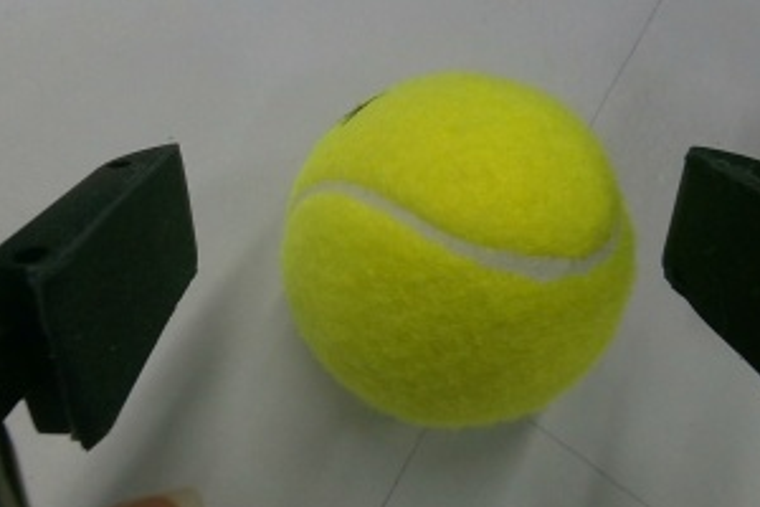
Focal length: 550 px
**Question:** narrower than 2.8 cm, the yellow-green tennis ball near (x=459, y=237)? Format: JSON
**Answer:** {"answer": false}

